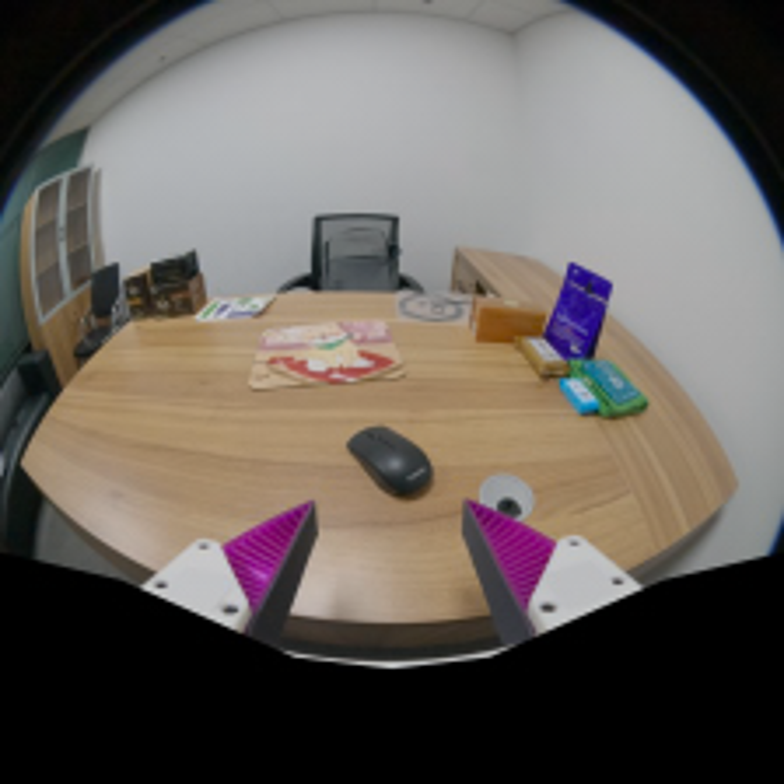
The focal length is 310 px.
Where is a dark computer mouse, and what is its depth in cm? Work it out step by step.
Location: (397, 467)
Opposite edges: (372, 477), (407, 443)
Size in the image = √((407 − 372)² + (477 − 443)²) = 49 px
Real size ≈ 5.4 cm
Distance = focal length × real size / size in the image = 310 × 5.4 / 49 = 34.2 cm
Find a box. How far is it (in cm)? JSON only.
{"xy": [495, 320], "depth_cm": 57.9}
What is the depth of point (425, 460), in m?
0.329
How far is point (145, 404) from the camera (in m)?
0.399
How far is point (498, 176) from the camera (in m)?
1.464
